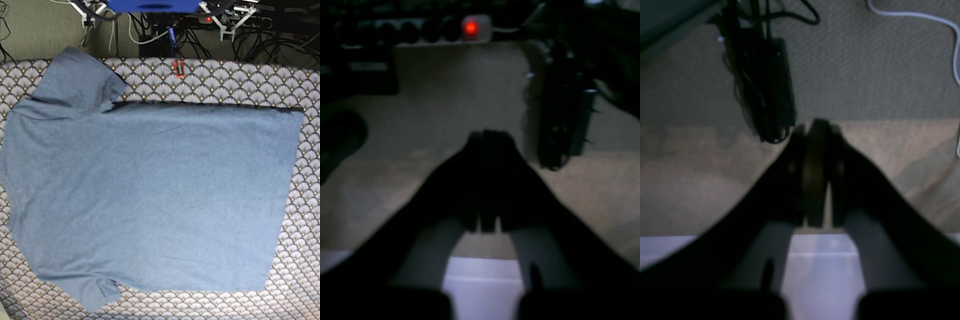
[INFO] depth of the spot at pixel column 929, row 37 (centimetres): 23.3
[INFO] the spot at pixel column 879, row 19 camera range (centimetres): 22.5
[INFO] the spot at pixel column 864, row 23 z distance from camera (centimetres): 22.8
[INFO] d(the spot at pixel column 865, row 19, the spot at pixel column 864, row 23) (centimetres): 0.3
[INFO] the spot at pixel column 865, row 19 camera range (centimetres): 22.6
